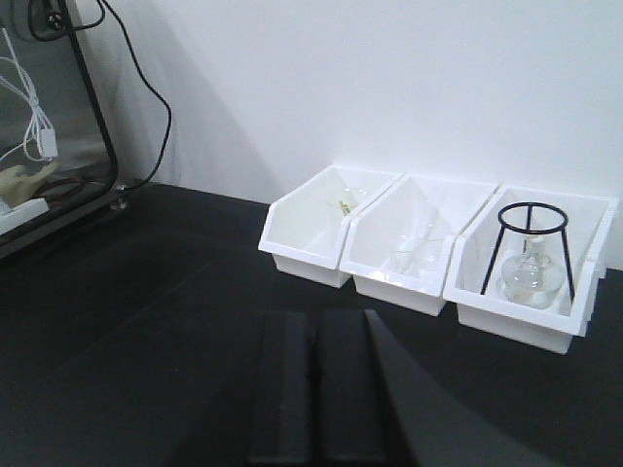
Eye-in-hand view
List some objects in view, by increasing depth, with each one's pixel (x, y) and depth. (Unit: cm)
1. white plastic bin: [553, 329], 53.8 cm
2. round glass flask: [531, 278], 63.4 cm
3. white plastic bin: [397, 251], 80.5 cm
4. white plastic bin: [305, 232], 87.0 cm
5. white cable: [40, 128], 100.0 cm

